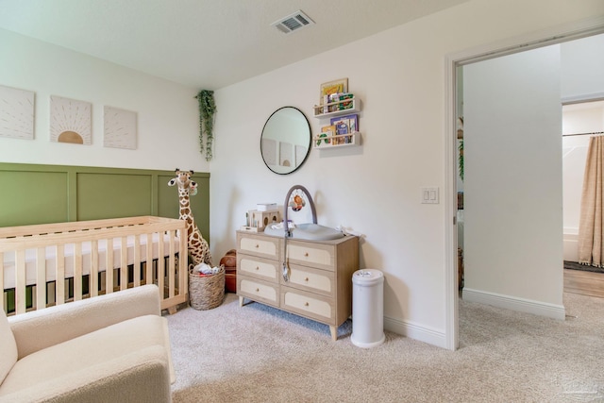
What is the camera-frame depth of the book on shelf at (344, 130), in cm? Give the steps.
Edges: (344, 115), (344, 143)
Actual size across the view ≈ 24.2 cm
Size in pixels = 143 - 115 = 28 px
Focal length ≈ 270 px
Distance from the camera = focal length × actual size / size in pixels = 270 × 24.2 / 28 = 233.4 cm
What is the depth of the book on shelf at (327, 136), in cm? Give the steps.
Edges: (326, 125), (326, 146)
Actual size across the view ≈ 18.8 cm
Size in pixels = 146 - 125 = 21 px
Distance from the camera = focal length × actual size / size in pixels = 270 × 18.8 / 21 = 241.7 cm
